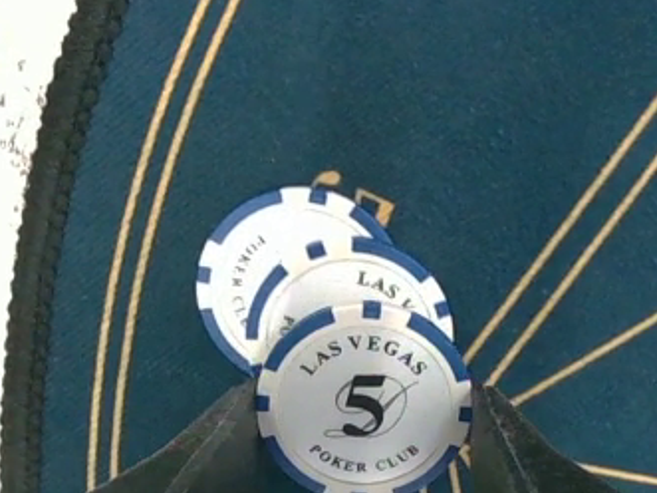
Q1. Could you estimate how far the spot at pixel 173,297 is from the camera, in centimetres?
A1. 15.7 cm

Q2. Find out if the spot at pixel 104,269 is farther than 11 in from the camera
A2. no

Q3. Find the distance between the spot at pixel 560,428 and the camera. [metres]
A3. 0.158 m

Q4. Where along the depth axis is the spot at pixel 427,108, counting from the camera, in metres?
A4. 0.147 m

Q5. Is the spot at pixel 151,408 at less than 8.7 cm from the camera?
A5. no

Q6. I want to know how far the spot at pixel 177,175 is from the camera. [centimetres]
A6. 15.2 cm

